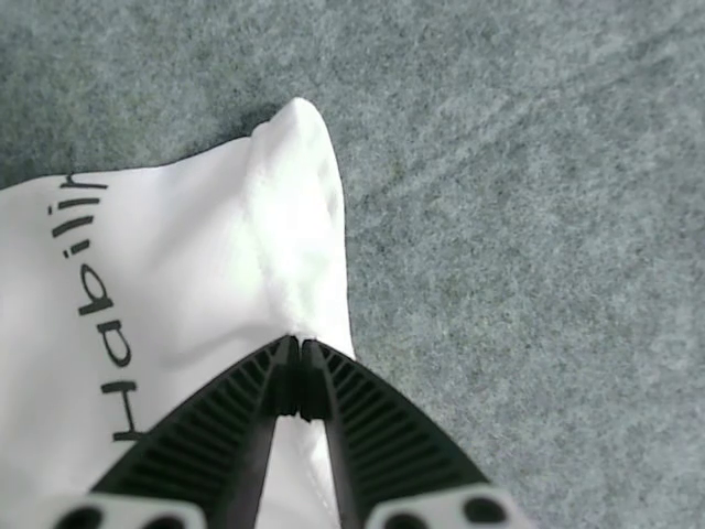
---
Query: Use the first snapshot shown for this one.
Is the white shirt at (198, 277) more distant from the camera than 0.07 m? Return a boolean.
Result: True
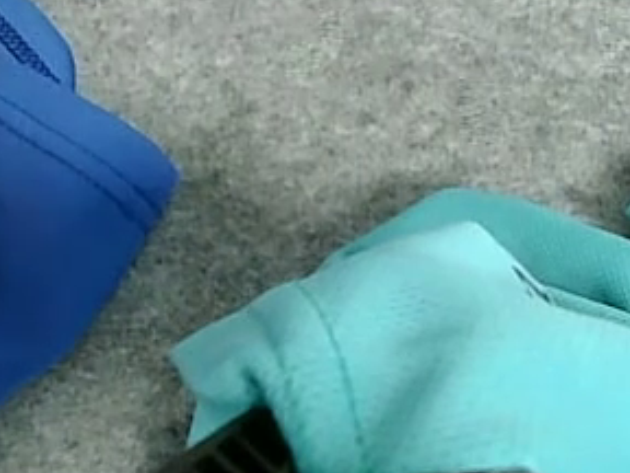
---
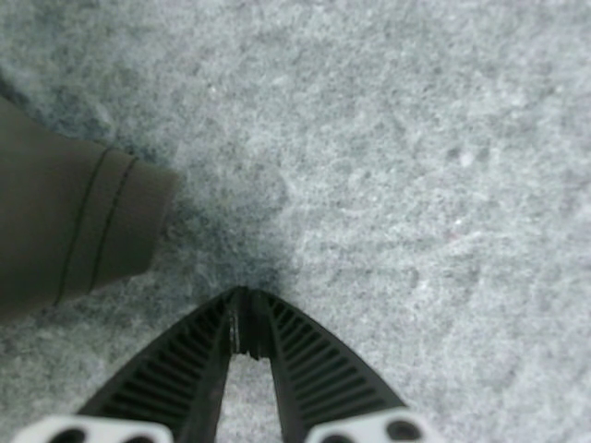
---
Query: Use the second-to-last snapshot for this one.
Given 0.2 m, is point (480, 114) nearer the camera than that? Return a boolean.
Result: False
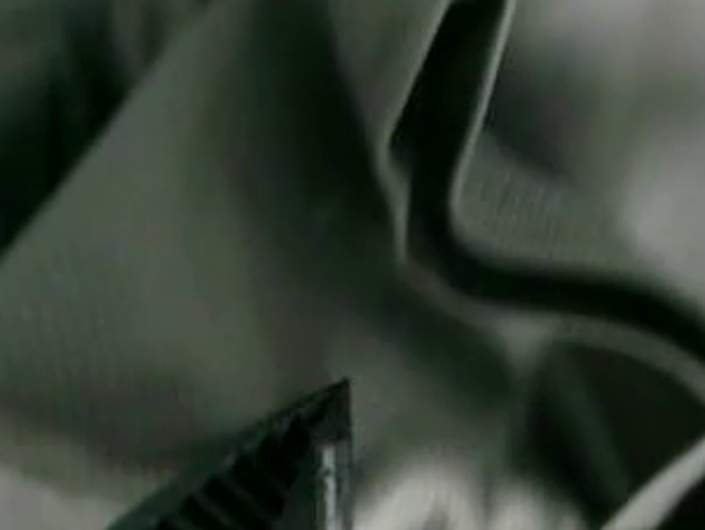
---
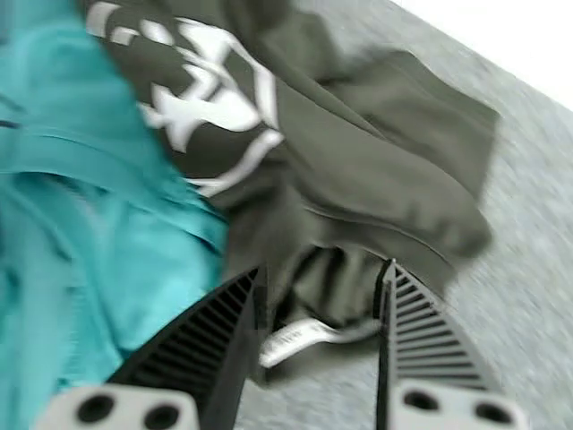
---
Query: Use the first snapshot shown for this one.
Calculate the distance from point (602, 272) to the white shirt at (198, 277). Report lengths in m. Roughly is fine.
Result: 0.12 m
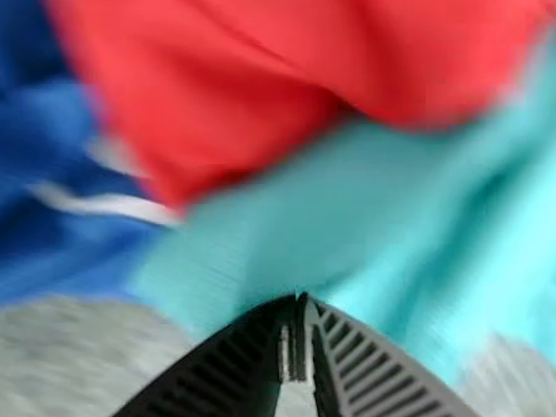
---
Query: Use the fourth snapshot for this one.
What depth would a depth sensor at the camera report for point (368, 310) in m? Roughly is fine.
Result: 0.15 m
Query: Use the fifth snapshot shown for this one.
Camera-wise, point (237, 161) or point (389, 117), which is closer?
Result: Point (237, 161)
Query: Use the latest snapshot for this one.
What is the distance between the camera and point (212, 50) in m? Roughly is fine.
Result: 0.10 m
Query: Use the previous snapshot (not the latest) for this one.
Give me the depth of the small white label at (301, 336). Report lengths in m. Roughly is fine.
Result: 0.19 m
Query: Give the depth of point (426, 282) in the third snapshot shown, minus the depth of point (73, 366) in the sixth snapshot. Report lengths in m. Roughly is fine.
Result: -0.02 m
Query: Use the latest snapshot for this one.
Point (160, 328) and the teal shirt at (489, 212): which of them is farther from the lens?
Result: Point (160, 328)
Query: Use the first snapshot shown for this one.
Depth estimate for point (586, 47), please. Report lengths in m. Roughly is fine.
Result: 0.15 m
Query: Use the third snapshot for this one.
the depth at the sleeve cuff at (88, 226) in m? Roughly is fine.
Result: 0.12 m
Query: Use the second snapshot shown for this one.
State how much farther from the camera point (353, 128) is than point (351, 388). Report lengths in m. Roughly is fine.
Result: 0.15 m
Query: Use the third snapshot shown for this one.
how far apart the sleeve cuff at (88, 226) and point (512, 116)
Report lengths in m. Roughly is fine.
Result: 0.13 m
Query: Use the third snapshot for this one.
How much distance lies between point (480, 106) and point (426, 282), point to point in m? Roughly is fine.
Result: 0.06 m
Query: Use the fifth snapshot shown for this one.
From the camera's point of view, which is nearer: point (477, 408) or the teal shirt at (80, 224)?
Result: Point (477, 408)
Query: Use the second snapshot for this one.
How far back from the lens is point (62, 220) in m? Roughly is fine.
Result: 0.25 m
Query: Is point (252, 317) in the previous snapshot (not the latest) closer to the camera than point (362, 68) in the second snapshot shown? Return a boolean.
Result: True
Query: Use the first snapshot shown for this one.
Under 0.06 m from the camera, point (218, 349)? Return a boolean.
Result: False
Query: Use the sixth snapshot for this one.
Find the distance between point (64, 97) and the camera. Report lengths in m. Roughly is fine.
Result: 0.13 m
